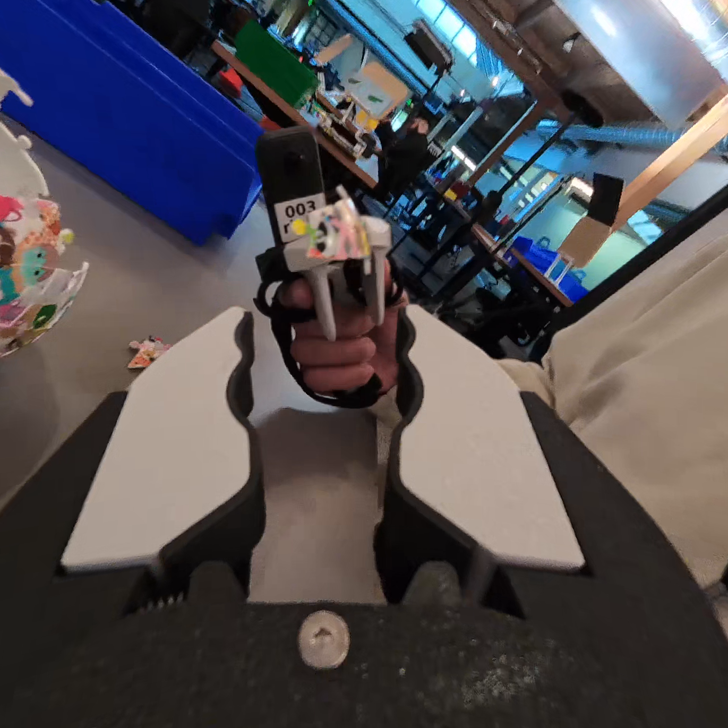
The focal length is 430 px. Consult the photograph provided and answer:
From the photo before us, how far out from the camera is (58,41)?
0.315 m

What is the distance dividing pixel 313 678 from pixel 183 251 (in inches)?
16.36

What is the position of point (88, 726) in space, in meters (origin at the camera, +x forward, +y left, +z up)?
(0.042, 0.028, -0.036)

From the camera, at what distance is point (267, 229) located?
1.943ft

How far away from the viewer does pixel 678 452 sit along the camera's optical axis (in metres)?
0.258

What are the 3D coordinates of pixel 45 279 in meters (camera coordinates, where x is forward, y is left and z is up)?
(0.142, 0.114, 0.031)

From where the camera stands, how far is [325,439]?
0.351m

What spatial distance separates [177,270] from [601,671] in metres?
0.390

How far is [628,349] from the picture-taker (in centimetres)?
35.1

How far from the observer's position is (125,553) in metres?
0.060

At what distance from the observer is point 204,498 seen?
69mm

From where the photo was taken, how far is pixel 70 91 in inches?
13.28

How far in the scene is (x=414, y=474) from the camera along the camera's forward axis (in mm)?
76

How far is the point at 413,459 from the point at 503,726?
0.038 meters

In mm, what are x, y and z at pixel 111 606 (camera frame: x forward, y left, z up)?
(55, 33, -31)
